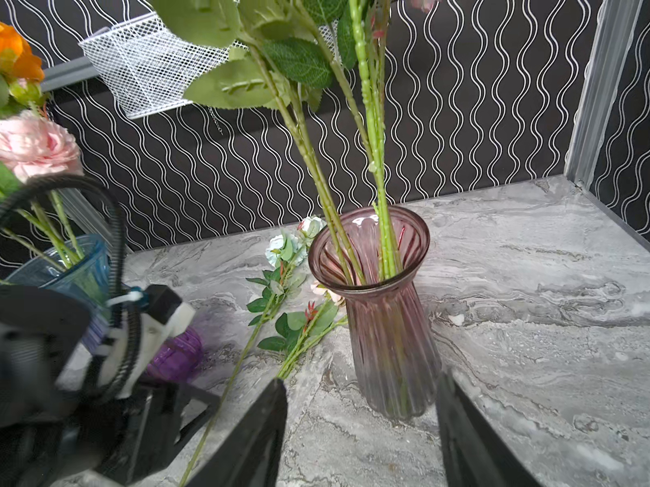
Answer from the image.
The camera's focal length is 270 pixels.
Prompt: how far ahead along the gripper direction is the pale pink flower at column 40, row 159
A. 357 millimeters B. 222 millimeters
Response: B.

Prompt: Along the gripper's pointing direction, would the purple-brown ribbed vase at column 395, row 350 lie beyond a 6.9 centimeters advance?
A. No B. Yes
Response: B.

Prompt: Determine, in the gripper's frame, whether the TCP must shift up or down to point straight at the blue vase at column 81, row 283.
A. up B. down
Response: B.

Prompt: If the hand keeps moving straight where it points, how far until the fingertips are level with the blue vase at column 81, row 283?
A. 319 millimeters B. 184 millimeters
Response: B.

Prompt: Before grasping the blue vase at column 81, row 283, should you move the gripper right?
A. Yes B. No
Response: B.

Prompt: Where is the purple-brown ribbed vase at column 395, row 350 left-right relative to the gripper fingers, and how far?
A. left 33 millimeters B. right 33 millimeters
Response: B.

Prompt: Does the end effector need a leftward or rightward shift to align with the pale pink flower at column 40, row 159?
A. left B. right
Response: A.

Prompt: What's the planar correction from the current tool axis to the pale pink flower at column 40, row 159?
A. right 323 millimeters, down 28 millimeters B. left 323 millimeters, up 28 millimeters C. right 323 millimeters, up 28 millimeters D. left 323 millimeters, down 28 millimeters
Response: B.

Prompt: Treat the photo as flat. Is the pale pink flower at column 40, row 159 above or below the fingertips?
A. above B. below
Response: A.

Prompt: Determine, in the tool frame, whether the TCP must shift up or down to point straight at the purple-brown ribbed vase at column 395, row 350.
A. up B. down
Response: B.

